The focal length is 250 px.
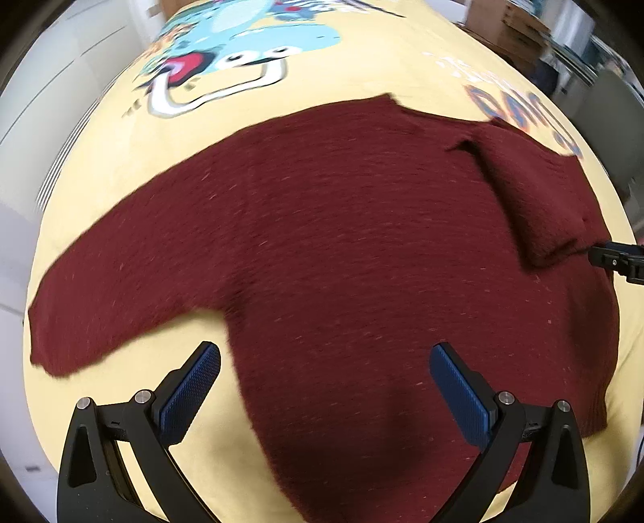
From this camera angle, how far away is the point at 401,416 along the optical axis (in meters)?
0.14

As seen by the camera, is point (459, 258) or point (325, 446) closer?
point (325, 446)

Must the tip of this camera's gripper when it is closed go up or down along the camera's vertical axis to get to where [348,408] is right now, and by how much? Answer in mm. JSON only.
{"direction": "down", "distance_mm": 55}

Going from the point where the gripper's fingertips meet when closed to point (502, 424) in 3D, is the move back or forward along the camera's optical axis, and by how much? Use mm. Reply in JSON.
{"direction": "back", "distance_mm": 81}

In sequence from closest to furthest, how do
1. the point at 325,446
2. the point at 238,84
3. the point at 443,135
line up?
1. the point at 325,446
2. the point at 443,135
3. the point at 238,84

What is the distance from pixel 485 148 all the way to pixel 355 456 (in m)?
0.31

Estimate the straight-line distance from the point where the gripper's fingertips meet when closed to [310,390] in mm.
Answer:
46

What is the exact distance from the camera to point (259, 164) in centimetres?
19.1

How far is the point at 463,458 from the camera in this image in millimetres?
126

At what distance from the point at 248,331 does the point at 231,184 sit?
0.12m

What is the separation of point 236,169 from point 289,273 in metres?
0.10

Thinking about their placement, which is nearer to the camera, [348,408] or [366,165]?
[348,408]

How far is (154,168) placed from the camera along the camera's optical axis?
214mm

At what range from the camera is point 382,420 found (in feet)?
0.46

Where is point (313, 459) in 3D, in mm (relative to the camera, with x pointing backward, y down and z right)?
(-132, 127, -8)

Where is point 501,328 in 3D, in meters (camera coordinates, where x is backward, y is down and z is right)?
(-0.155, 0.045, 0.137)

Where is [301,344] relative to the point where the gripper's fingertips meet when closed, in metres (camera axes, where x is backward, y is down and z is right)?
(-0.024, 0.013, -0.015)

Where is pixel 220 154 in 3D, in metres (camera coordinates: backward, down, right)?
(-0.195, -0.106, -0.096)

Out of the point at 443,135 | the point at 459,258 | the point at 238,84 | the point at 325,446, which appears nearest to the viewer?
the point at 325,446

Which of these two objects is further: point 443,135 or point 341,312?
point 443,135

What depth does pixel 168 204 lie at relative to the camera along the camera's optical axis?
18.2cm

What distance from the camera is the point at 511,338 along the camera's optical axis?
0.498ft

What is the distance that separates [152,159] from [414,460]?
388mm

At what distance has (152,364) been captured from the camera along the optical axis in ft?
0.50

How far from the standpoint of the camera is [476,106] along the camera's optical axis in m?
0.24

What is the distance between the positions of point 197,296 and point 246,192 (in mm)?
88

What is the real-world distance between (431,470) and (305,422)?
0.10m
